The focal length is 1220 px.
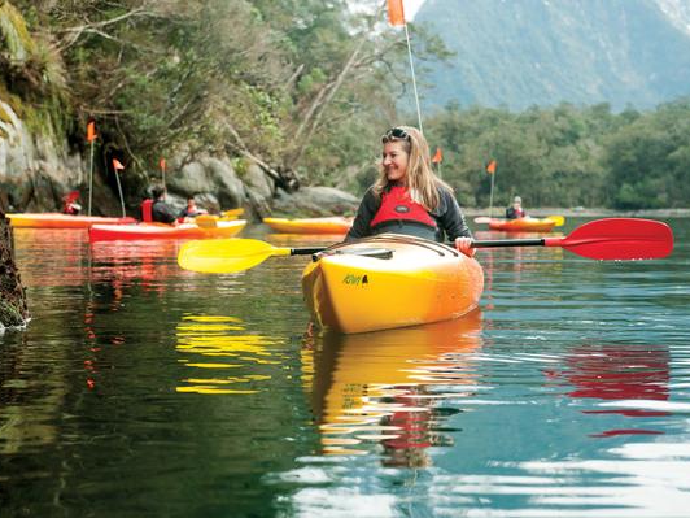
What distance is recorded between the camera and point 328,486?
11.0ft

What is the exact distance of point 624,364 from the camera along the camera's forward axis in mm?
5792

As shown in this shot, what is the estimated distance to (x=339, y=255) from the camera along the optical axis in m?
6.91

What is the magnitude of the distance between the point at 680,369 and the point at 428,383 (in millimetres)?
1237

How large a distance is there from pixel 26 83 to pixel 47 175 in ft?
6.83

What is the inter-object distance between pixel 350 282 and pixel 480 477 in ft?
11.0

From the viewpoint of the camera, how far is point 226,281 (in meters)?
11.6

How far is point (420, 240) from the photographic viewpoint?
753cm

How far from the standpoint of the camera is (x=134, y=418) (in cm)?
431

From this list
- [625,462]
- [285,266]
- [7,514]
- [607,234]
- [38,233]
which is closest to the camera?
[7,514]

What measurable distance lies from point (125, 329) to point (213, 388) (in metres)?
2.39

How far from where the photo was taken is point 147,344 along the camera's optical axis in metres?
6.54

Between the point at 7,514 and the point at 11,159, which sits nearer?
the point at 7,514

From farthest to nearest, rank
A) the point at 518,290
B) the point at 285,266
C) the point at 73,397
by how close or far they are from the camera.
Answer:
the point at 285,266 > the point at 518,290 > the point at 73,397

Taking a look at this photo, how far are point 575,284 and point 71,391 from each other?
7.08 m

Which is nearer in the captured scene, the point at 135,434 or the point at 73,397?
the point at 135,434

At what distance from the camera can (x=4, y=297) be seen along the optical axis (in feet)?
23.2

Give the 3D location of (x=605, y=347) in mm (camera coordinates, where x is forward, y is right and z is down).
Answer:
(6488, 1375, 466)

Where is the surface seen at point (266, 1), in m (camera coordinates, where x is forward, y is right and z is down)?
(51.83, -3.33, -10.89)

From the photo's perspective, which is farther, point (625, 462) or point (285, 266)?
point (285, 266)

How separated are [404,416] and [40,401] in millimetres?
1409

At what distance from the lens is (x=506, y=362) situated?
5.81 metres

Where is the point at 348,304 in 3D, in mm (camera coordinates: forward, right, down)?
(6841, 18, 254)
